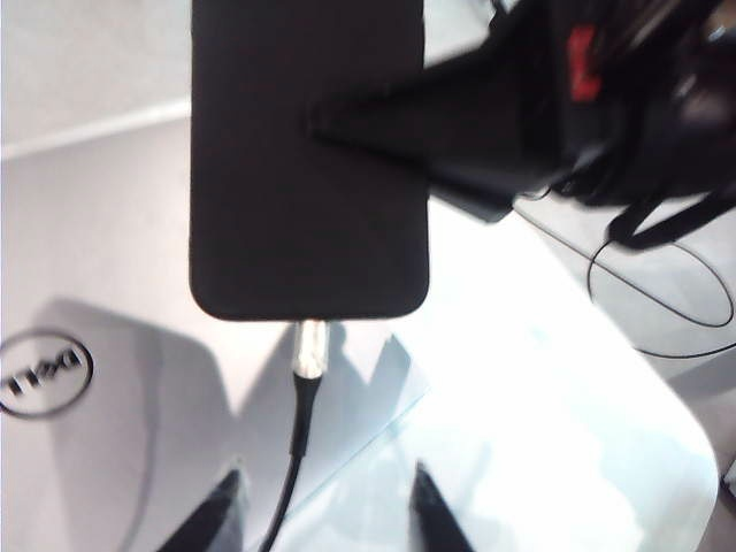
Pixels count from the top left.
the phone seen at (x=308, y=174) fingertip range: 10.2 centimeters
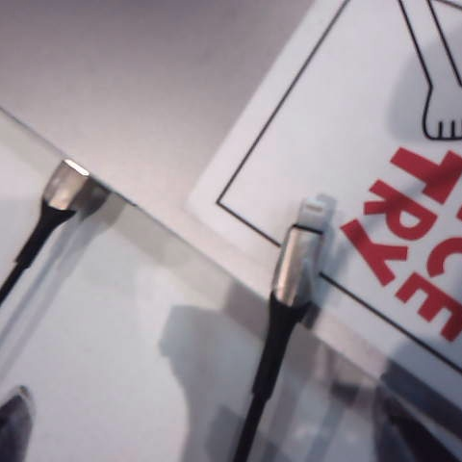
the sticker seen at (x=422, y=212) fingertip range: 7.1 centimeters
